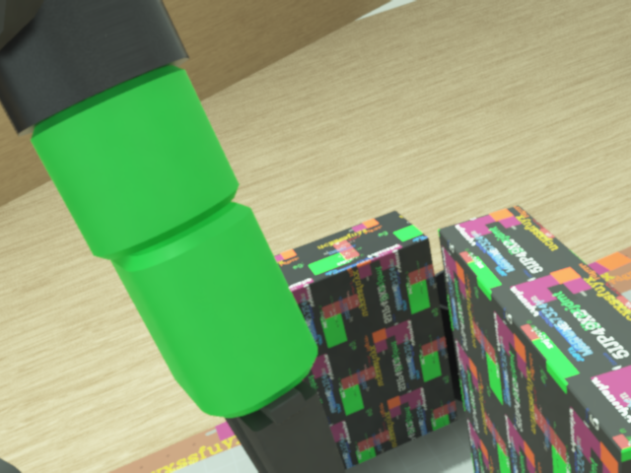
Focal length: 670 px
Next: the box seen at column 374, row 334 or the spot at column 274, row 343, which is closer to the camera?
The spot at column 274, row 343
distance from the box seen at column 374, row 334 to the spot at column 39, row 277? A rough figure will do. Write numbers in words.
Two hundred twenty-nine centimetres
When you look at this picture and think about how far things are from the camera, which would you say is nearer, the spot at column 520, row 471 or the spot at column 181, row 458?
The spot at column 520, row 471
